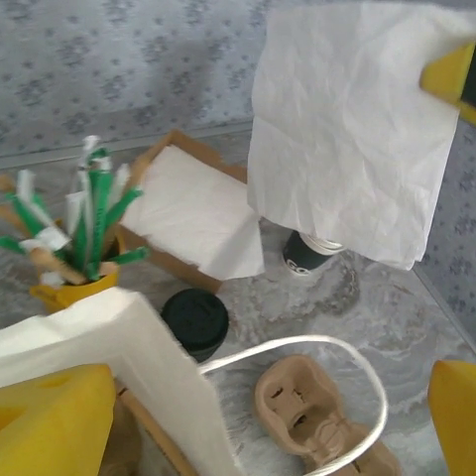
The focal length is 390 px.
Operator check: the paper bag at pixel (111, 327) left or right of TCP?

left

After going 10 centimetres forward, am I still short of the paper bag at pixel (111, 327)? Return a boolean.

true

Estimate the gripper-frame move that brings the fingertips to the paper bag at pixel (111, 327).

12.0 centimetres to the left, then 11.7 centimetres down, then 16.7 centimetres forward

